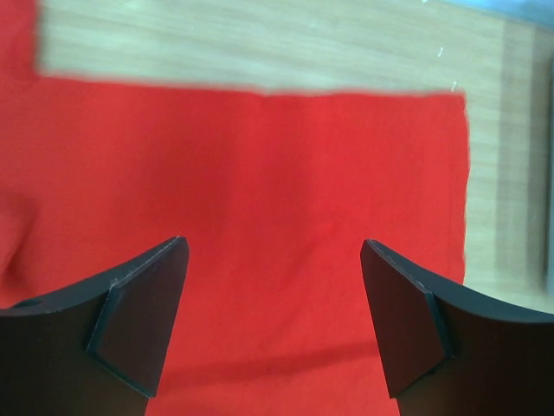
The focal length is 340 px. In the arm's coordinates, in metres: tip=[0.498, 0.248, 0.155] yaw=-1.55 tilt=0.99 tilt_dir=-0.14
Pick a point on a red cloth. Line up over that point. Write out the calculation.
Red cloth: at (275, 185)
Going straight down, the gripper lands at: (238, 244)
Error right in the picture: about 0.030 m
Error up in the picture: about 0.048 m
Picture right, in the arm's axes = (cos(yaw), sin(yaw)) = (cos(-1.55), sin(-1.55)) = (0.021, -1.000)
Picture up, in the arm's axes = (-sin(yaw), cos(yaw)) = (1.000, 0.021)
Move = error right * picture right + error up * picture up = 0.030 * (0.021, -1.000) + 0.048 * (1.000, 0.021) = (0.049, -0.029) m
New position = tip + move = (0.498, 0.248) + (0.049, -0.029) = (0.547, 0.219) m
Length of the move = sqrt(0.049^2 + (-0.029)^2) = 0.057 m
Lined up to begin with (within 0.02 m)? 0.057 >= 0.02, so no
